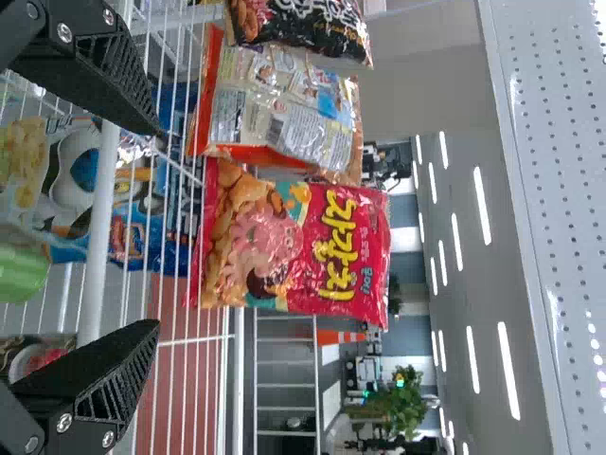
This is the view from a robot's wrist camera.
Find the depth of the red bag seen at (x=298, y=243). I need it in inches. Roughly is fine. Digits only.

16

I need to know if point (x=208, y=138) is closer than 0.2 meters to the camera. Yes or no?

No

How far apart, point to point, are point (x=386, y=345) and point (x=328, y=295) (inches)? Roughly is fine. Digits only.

291

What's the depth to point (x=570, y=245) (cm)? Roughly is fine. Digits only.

39

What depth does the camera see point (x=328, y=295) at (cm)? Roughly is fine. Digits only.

40

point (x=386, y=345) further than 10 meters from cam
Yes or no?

No

